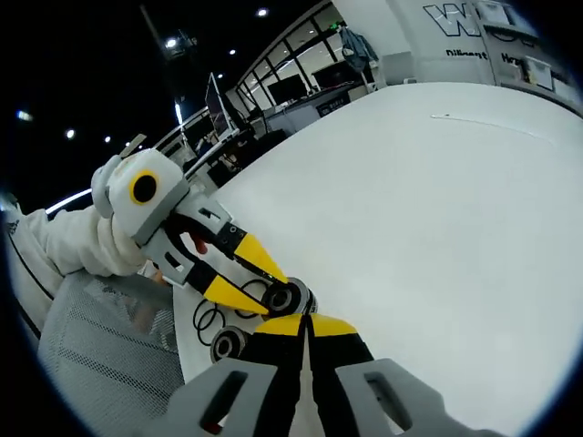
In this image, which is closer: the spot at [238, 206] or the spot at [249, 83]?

the spot at [238, 206]

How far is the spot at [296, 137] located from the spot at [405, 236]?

about 51.7cm

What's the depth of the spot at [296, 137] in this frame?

about 56.6cm

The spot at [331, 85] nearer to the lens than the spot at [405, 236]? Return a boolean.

false

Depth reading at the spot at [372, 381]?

about 4.7cm

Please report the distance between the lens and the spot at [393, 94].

about 55.8cm

